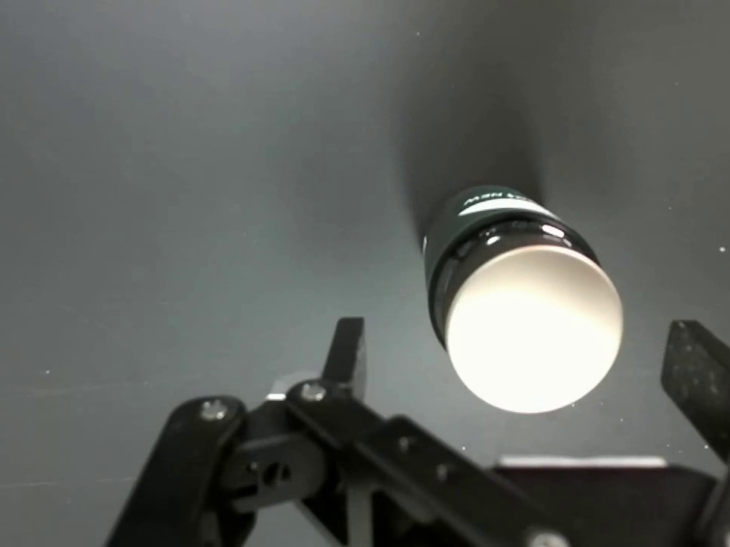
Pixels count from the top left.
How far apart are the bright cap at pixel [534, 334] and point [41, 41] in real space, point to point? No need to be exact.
~25 cm
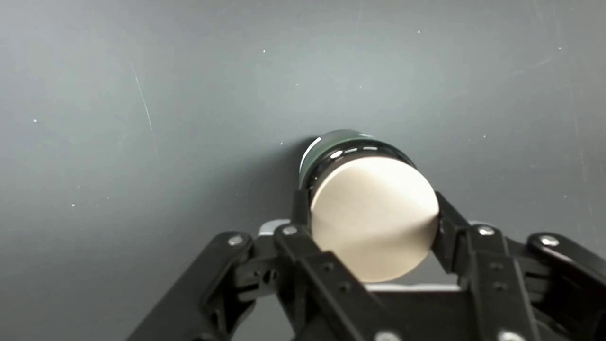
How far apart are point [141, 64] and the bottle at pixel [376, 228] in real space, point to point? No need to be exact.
~20 cm
